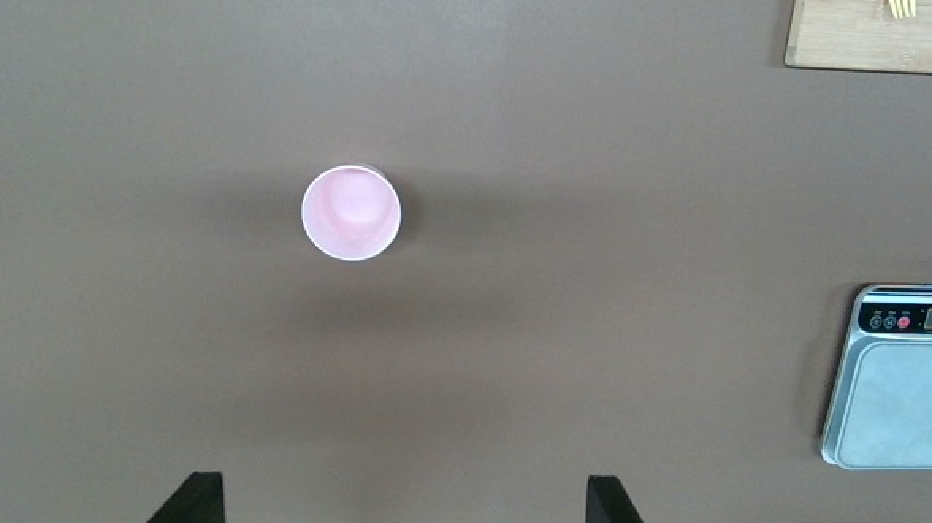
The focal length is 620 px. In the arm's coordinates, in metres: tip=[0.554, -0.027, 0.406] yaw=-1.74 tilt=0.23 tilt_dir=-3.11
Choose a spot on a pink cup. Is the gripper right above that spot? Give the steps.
Pink cup: at (349, 203)
Where the gripper would land: (413, 184)
Error right in the picture ≈ -0.057 m
Error up in the picture ≈ -0.015 m
Picture right, in the arm's axes = (cos(yaw), sin(yaw)) = (cos(-1.74), sin(-1.74)) = (-0.168, -0.986)
Picture up, in the arm's axes = (-sin(yaw), cos(yaw)) = (0.986, -0.168)
Move = error right × picture right + error up × picture up = -0.057 × (-0.168, -0.986) + (-0.015) × (0.986, -0.168) = (-0.005, 0.059) m
New position = tip + move = (0.554, -0.027) + (-0.005, 0.059) = (0.549, 0.032) m
Distance to move = √((-0.005)² + 0.059²) = 0.059 m
Lined up (within 0.02 m)? 0.059 ≥ 0.02, so no
